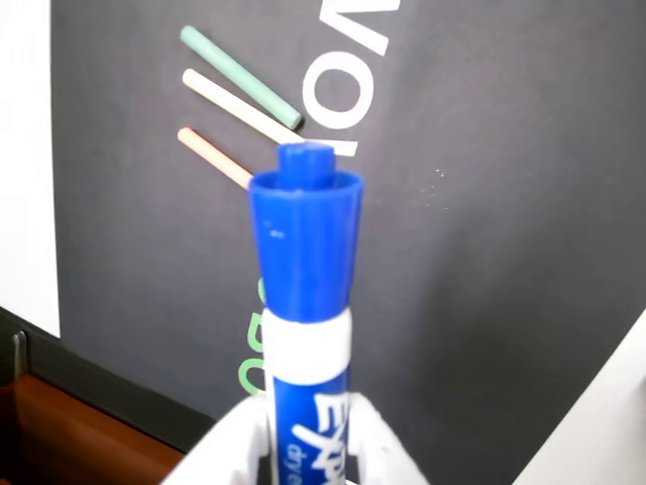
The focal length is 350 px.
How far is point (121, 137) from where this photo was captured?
23.8 centimetres

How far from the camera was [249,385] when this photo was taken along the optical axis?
0.286 m

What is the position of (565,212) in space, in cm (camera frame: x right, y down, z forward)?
(13.0, -1.8, 18.6)

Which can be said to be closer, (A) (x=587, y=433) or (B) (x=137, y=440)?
(A) (x=587, y=433)

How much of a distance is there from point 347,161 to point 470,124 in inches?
2.66

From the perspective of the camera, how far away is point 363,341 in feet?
0.801

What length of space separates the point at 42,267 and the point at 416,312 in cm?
30.9

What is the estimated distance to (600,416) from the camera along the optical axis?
0.220m

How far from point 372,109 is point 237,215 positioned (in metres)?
0.109

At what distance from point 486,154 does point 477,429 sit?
0.188 meters

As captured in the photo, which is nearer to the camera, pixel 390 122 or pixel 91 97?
pixel 390 122

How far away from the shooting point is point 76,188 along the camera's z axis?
26.2 centimetres

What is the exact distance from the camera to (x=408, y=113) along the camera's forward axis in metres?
0.189

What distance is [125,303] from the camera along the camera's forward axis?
289mm

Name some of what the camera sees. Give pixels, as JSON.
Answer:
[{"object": "blue marker", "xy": [305, 304]}]

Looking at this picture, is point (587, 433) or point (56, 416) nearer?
point (587, 433)

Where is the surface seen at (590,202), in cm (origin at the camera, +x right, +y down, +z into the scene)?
(14.0, -2.3, 18.1)

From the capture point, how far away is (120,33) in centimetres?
21.3
